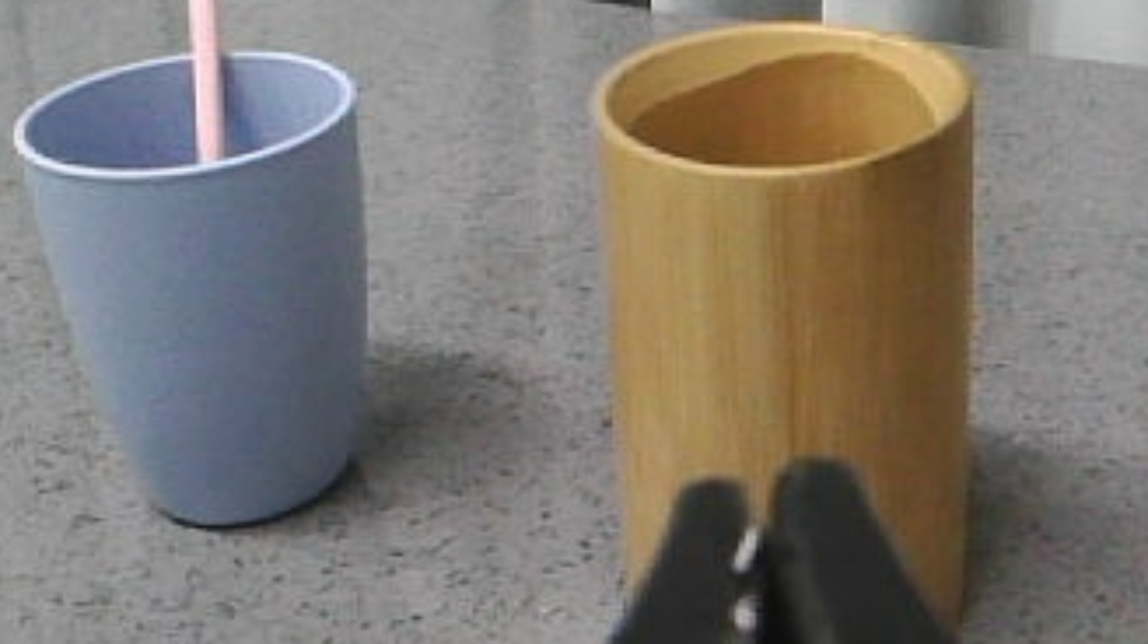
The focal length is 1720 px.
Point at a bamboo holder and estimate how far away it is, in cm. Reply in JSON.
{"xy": [824, 134], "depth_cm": 39.9}
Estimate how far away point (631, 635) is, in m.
0.090
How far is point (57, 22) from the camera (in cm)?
79.4
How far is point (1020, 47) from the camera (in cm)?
76.6
